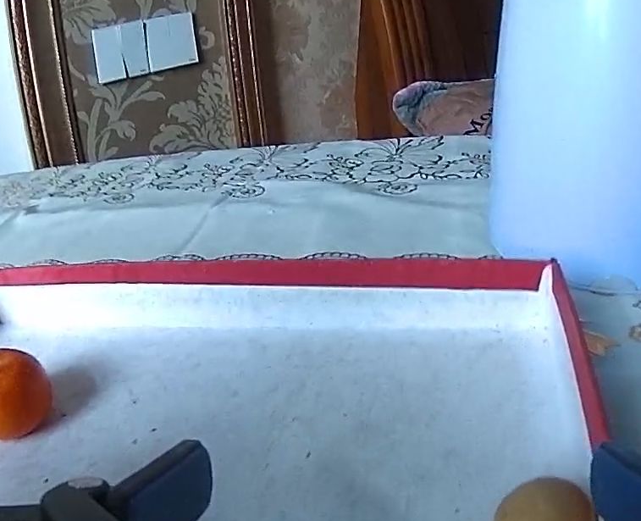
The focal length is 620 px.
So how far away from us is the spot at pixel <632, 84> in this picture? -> 277 mm.
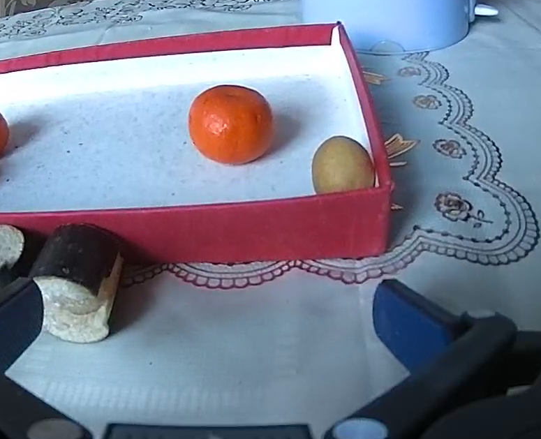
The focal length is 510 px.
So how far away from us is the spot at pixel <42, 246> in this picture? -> 194 mm.
